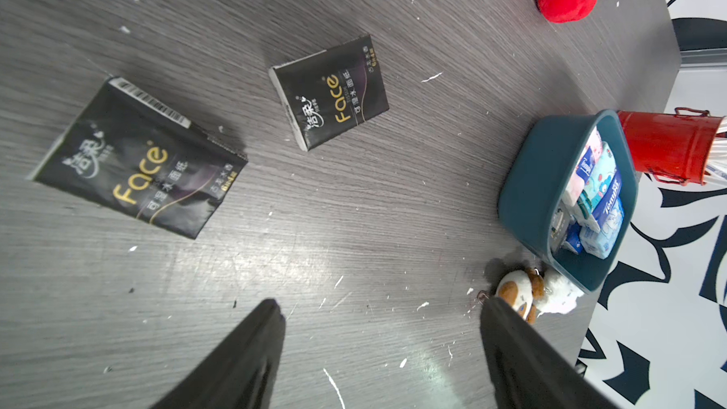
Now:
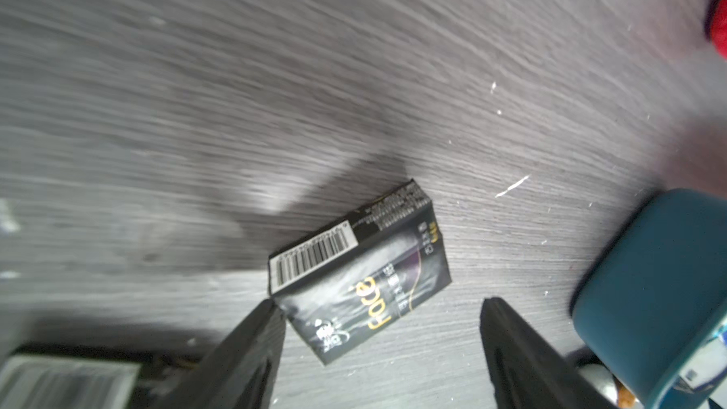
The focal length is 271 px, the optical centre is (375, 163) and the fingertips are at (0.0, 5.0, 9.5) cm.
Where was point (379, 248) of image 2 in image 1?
[339, 55]
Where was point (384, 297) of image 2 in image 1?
[345, 96]
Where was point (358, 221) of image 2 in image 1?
[330, 48]
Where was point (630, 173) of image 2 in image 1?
[511, 96]
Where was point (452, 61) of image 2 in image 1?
out of view
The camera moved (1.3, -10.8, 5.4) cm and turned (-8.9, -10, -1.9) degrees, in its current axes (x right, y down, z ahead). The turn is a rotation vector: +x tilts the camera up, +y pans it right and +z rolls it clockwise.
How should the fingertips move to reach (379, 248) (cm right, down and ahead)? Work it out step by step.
Same point in image 1: (339, 55)
Lens distortion: small
Corrected for the turn = (339, 55) rotated by (8.9, 10, 1.9) degrees = (390, 3)
Shift in y = 3 − 248 = -245 px
Pixels from centre = 3 − 163 = -160 px
Depth = (focal length × move down − pixels from centre × move ahead) ÷ shift = (271 × (-10.8) − (-160) × 5.4) ÷ (-245) = (-2926.8 − (-864)) ÷ (-245) = -2062.8 ÷ (-245) = 8.4 cm
Right of the camera ≈ 0.1 cm
Down from the camera ≈ 2.5 cm
Offset = (right, down, depth) − fingertips = (0.1, 2.5, 8.4) − (0.0, 5.0, 9.5) = (0.1, -2.5, -1.1) cm
Between the fingers? no
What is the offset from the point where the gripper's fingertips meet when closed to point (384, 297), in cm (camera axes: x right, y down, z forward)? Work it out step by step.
Same point in image 1: (345, 96)
Lens distortion: small
Corrected for the turn = (345, 96) rotated by (8.9, 10, 1.9) degrees = (395, 49)
Shift in y = 49 − 297 = -248 px
Pixels from centre = 49 − 163 = -114 px
Depth = (focal length × move down − pixels from centre × move ahead) ÷ shift = (271 × (-10.8) − (-114) × 5.4) ÷ (-248) = (-2926.8 − (-615.6)) ÷ (-248) = -2311.2 ÷ (-248) = 9.3 cm
Right of the camera ≈ 0.3 cm
Down from the camera ≈ 4.3 cm
Offset = (right, down, depth) − fingertips = (0.3, 4.3, 9.3) − (0.0, 5.0, 9.5) = (0.3, -0.7, -0.2) cm
Between the fingers? yes
